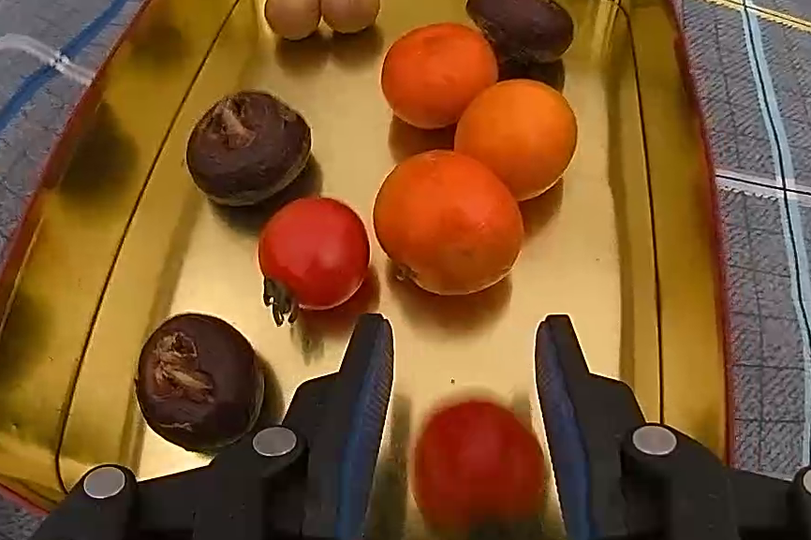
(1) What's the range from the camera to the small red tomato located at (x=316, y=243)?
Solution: I'd say 14.6 centimeters.
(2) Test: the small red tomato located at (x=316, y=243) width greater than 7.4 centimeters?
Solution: no
